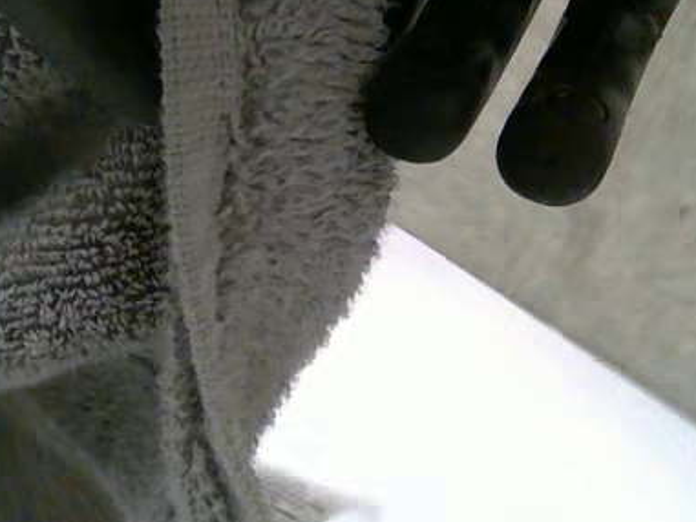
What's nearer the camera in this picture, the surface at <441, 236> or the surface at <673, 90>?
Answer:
the surface at <673, 90>
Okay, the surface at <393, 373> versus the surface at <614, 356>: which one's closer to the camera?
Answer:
the surface at <393, 373>
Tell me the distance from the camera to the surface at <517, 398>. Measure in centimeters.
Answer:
~53.8 centimeters
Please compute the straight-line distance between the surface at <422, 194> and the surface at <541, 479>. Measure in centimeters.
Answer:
~35.4 centimeters
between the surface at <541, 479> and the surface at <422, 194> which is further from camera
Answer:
the surface at <422, 194>
